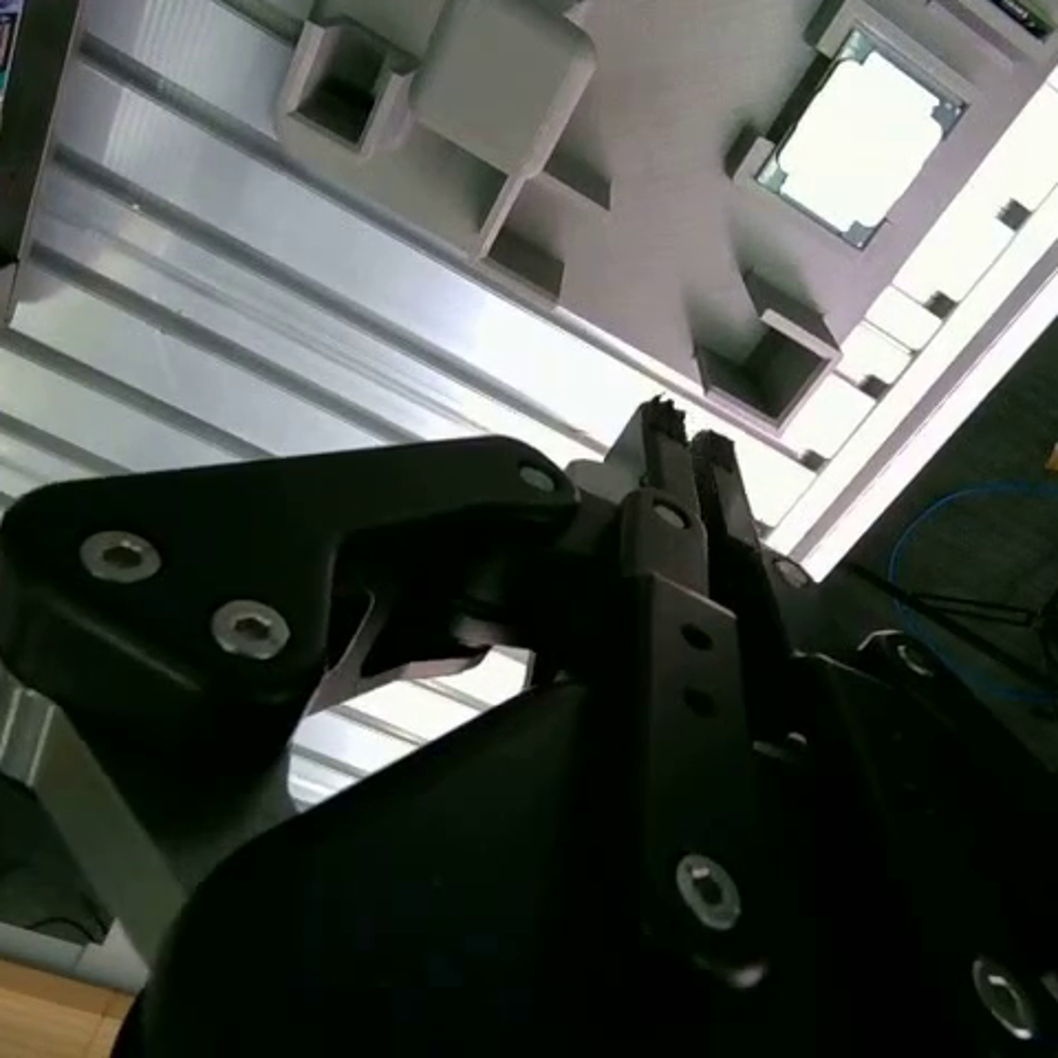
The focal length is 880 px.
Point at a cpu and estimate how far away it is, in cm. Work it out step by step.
Position in the image: (860, 139)
Endpoints: (809, 101), (913, 179)
Apparent span = sqrt((913 - 809)^2 + (179 - 101)^2) = 130 px
Actual span ≈ 4.4 cm
Distance = focal length * actual span / apparent span = 880 * 4.4 / 130 = 29.8 cm
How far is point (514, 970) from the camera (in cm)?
6.0
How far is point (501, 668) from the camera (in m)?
0.43
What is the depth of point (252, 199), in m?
0.31
